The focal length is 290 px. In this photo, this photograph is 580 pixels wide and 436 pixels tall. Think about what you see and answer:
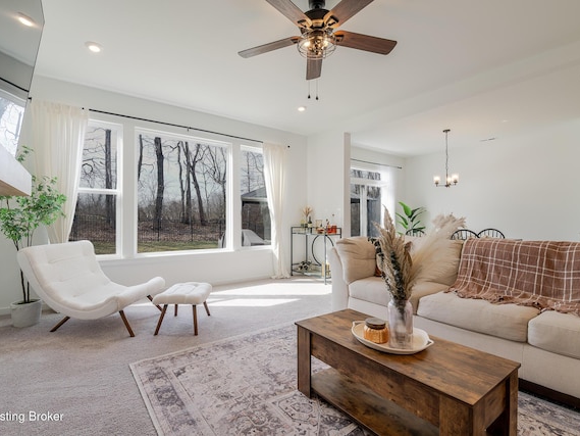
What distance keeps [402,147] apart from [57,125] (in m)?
6.30

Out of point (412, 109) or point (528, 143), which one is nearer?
point (412, 109)

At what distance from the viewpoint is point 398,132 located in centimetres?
551

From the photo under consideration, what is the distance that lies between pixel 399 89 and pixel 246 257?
3351mm

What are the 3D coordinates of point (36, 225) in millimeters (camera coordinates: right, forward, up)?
(-2555, 2732, -72)

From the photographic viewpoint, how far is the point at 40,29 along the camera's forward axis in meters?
1.72

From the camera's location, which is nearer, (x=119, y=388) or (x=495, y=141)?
(x=119, y=388)

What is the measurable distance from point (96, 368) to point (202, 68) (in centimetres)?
298

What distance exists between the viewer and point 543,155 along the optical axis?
547 cm

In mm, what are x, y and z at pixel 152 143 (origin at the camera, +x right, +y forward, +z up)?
(-2019, 4064, 1087)

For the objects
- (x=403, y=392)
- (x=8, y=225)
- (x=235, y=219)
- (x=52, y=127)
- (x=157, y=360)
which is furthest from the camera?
(x=235, y=219)

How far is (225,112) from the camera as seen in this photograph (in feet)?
14.6

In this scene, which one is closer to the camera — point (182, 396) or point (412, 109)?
point (182, 396)

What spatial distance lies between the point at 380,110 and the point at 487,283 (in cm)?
294

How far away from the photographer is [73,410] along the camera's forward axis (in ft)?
4.91

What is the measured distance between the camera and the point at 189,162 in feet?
14.4

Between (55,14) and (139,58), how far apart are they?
0.74 metres

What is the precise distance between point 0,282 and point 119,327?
1.56m

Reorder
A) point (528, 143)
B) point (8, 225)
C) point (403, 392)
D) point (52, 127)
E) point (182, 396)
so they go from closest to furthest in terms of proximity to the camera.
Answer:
point (403, 392) < point (182, 396) < point (8, 225) < point (52, 127) < point (528, 143)

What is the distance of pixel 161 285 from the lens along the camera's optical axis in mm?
2972

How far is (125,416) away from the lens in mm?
1469

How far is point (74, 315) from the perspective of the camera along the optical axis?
2342mm

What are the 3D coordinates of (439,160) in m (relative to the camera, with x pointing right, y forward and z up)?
(3.55, 7.02, 1.36)
